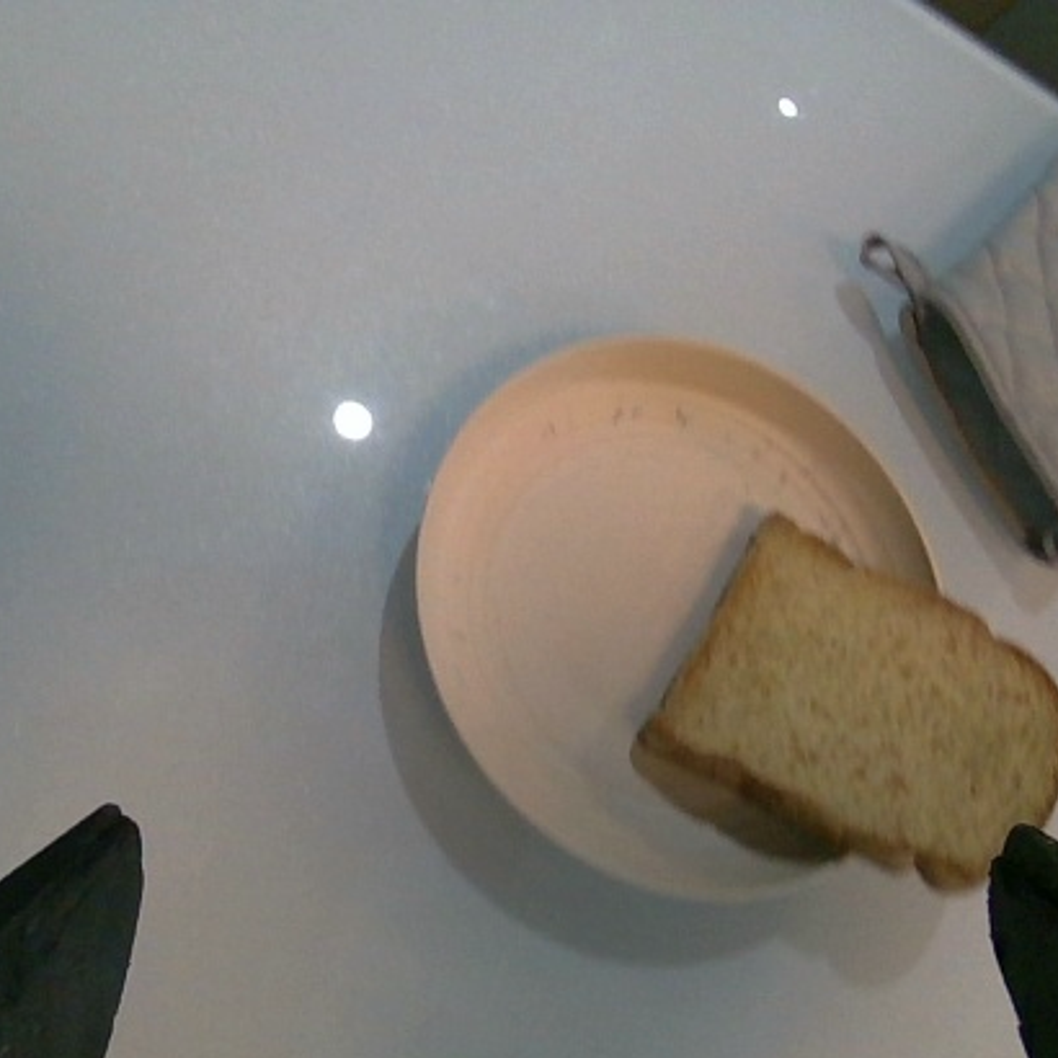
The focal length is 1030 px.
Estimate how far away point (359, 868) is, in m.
0.343
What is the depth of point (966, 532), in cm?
46.3
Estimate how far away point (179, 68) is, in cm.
43.1
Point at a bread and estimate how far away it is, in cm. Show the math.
Position in the image: (863, 705)
Edges: (711, 624), (1049, 817)
Apparent size = √((1049 − 711)² + (817 − 624)²) = 389 px
Actual size ≈ 13.4 cm
Distance from the camera = focal length × actual size / apparent size = 1030 × 13.4 / 389 = 35.5 cm
